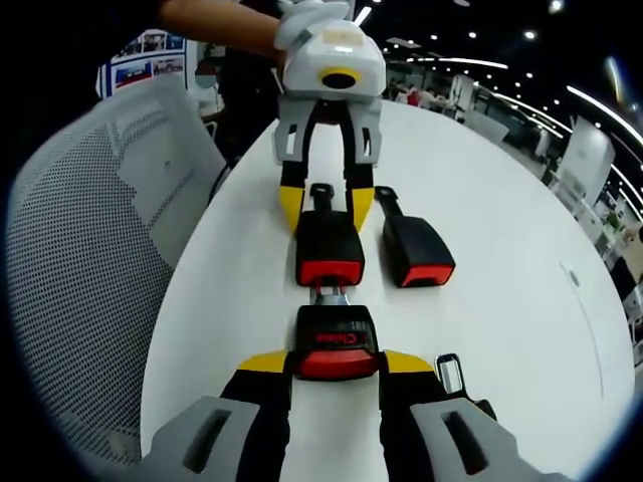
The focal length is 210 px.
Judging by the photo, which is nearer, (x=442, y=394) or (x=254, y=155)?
(x=442, y=394)

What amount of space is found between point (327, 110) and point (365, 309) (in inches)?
7.25

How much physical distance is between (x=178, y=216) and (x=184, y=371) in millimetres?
190

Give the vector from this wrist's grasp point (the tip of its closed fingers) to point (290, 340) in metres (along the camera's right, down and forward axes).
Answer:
(-0.030, 0.003, 0.012)

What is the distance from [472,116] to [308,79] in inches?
66.03

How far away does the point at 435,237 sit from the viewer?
6.99 inches

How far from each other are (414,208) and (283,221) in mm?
167

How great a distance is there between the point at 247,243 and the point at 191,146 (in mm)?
183

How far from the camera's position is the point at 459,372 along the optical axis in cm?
11.1

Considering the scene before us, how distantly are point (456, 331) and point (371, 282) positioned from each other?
0.09 metres

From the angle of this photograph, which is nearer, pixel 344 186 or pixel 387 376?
pixel 387 376

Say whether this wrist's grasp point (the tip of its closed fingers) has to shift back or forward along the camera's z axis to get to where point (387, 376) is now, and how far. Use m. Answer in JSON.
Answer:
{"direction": "back", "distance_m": 0.047}

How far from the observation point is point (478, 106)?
3441mm

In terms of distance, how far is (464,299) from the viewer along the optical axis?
0.556 ft

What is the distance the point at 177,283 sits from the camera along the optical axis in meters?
0.16

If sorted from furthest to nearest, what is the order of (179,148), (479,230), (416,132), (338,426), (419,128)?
(419,128), (416,132), (479,230), (179,148), (338,426)

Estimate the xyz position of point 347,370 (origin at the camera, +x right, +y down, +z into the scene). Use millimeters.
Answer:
(10, 65, 101)

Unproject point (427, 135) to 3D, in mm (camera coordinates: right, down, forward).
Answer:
(336, -382, 588)

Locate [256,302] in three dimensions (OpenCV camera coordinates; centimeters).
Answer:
(-5.5, 4.2, 15.6)

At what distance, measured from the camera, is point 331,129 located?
483mm

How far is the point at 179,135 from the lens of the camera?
0.21 m

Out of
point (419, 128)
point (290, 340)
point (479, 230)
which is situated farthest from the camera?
point (419, 128)

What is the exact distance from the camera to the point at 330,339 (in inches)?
4.26

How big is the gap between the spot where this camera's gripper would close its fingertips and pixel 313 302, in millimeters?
39

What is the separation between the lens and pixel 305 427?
97mm

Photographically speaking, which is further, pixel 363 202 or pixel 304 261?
pixel 363 202

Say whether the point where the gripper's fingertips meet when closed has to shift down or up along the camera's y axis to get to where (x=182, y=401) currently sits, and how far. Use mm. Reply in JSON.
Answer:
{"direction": "down", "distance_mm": 44}
